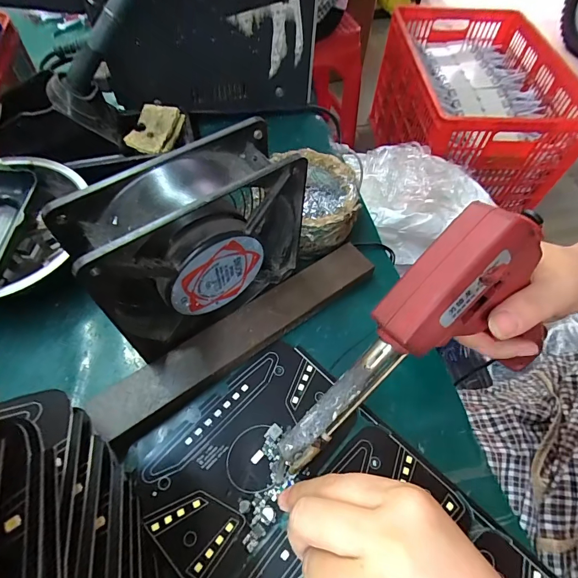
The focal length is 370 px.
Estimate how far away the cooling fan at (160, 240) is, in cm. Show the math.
Edge pixels: (88, 293), (304, 158)
Physical size ≈ 14.8 cm
Size in pixels = √((304 - 88)² + (293 - 158)²) = 255 px
Distance from the camera = focal length × physical size / size in pixels = 370 × 14.8 / 255 = 21.5 cm
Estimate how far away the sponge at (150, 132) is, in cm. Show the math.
Edge pixels: (168, 106), (143, 154)
Physical size ≈ 4.8 cm
Size in pixels = √((168 - 143)² + (154 - 106)²) = 54 px
Distance from the camera = focal length × physical size / size in pixels = 370 × 4.8 / 54 = 32.9 cm
